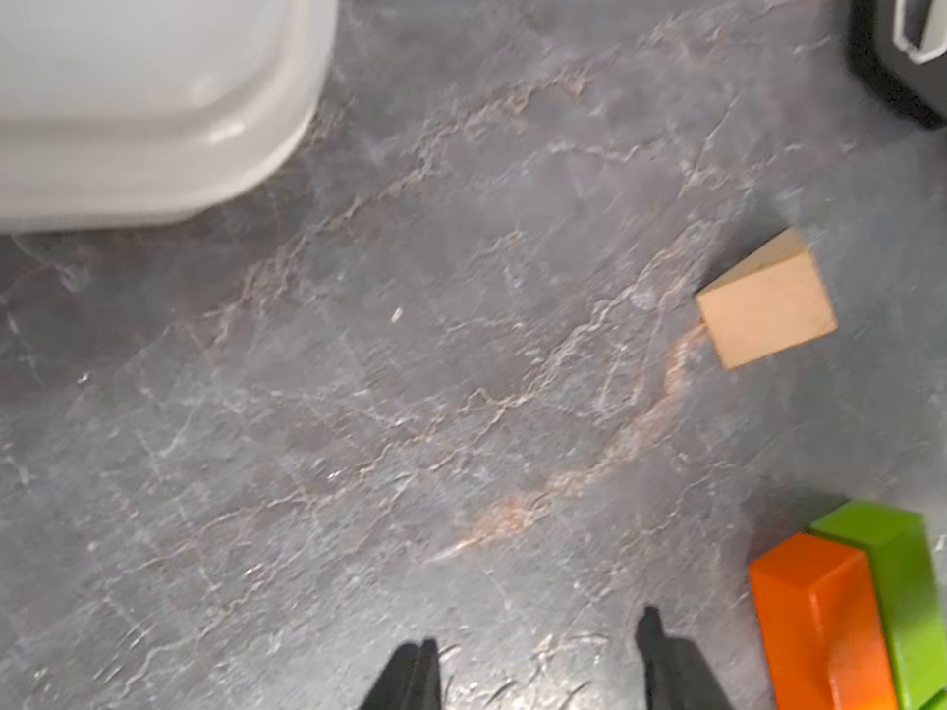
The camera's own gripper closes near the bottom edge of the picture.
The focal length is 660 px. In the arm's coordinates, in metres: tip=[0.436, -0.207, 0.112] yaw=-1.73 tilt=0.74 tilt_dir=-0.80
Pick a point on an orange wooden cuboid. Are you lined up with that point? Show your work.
Orange wooden cuboid: at (815, 599)
Spot straight below the gripper: (365, 551)
Offset right in the picture ≈ 0.143 m
Offset up in the picture ≈ -0.026 m
Picture right, in the arm's axes = (cos(yaw), sin(yaw)) = (cos(-1.73), sin(-1.73)) = (-0.159, -0.987)
Picture up, in the arm's axes = (-sin(yaw), cos(yaw)) = (0.987, -0.159)
Move = offset right · picture right + offset up · picture up = 0.143 · (-0.159, -0.987) + (-0.026) · (0.987, -0.159) = (-0.048, -0.137) m
New position = tip + move = (0.436, -0.207) + (-0.048, -0.137) = (0.388, -0.344) m
Length of the move = √((-0.048)² + (-0.137)²) = 0.145 m
Lined up (within 0.02 m)? 0.145 ≥ 0.02, so no
